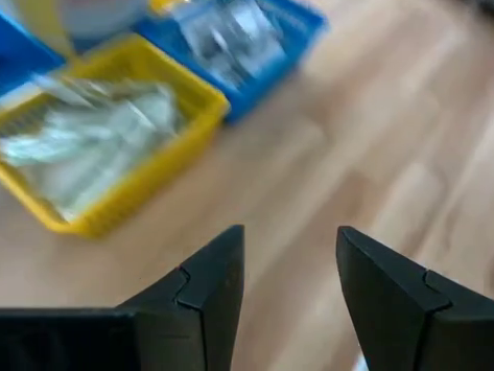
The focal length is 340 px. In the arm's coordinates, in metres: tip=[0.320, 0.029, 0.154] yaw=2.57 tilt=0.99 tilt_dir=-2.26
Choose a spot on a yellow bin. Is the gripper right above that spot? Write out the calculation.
Yellow bin: pixel (128, 58)
Where the gripper would land: (235, 342)
Offset right in the picture ≈ -0.112 m
Offset up in the picture ≈ 0.215 m
Picture right, in the arm's axes = (cos(yaw), sin(yaw)) = (cos(2.57), sin(2.57)) = (-0.841, 0.541)
Picture up, in the arm's axes = (-sin(yaw), cos(yaw)) = (-0.541, -0.841)
Move = offset right × picture right + offset up × picture up = -0.112 × (-0.841, 0.541) + 0.215 × (-0.541, -0.841) = (-0.022, -0.241) m
Target = tip + move = (0.320, 0.029) + (-0.022, -0.241) = (0.298, -0.212) m
Length of the move = √((-0.022)² + (-0.241)²) = 0.242 m
Lined up (within 0.02 m)? 0.242 ≥ 0.02, so no
